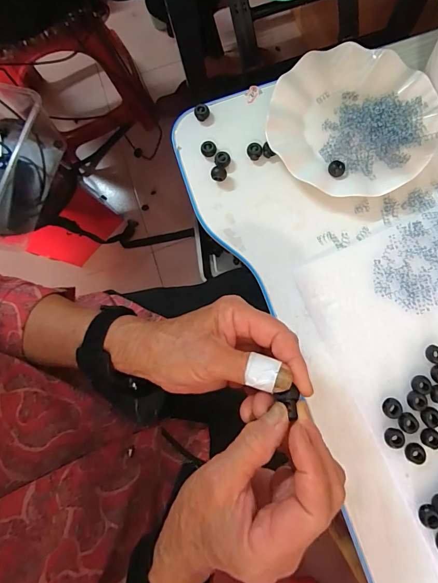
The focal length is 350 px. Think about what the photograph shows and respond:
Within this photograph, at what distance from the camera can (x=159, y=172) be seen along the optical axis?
1.062m

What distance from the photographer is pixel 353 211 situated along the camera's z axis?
367mm

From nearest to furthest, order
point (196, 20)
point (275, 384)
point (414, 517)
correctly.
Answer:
point (275, 384), point (414, 517), point (196, 20)

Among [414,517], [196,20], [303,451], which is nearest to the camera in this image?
[303,451]

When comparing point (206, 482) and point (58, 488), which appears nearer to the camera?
point (206, 482)

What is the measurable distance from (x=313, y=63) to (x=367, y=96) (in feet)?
0.246

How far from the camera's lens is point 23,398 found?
0.327 metres

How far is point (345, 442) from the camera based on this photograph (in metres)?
0.357

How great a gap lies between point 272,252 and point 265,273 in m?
0.024

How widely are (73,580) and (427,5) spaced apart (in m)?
0.794

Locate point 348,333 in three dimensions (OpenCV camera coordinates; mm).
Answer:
(135, 37, 356)

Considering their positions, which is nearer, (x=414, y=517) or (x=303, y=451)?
(x=303, y=451)

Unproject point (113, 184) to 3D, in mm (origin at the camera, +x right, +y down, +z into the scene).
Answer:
(-330, -361, 1110)

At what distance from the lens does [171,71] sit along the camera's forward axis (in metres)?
1.113

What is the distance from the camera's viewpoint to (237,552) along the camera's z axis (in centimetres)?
22.3

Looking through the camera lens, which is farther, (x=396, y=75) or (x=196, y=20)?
(x=196, y=20)

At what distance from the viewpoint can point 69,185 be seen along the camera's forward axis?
764 mm

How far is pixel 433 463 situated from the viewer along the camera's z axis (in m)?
0.338

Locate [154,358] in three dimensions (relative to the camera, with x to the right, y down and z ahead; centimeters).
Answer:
(-4.4, 4.3, 27.0)

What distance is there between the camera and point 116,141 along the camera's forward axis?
42.43 inches

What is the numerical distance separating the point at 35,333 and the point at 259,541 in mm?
240

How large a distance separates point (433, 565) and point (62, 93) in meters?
1.405

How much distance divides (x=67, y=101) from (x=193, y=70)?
0.458 meters
